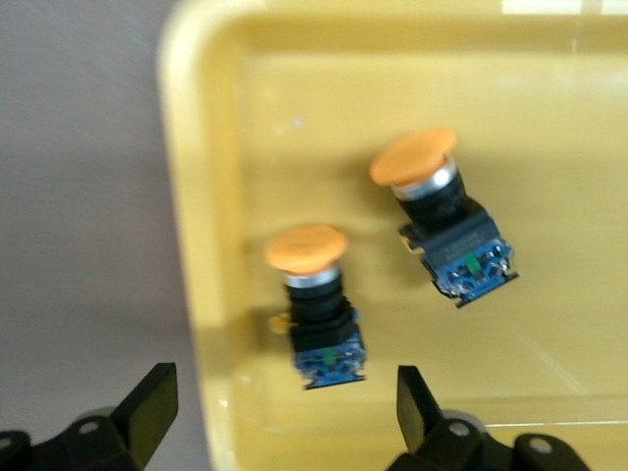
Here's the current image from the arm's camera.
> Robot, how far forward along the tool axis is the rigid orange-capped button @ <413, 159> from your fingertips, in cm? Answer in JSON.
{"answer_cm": 0.6}
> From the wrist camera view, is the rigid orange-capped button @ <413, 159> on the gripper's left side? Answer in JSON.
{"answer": false}
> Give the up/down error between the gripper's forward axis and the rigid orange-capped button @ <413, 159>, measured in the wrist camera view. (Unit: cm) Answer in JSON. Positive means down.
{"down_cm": -9.2}
